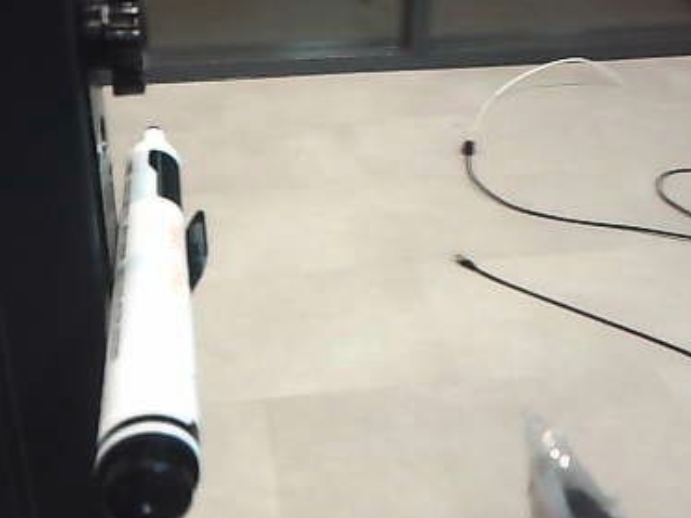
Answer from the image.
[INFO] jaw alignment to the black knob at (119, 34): 2 centimetres left and 2 centimetres up
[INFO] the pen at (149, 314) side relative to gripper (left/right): Left
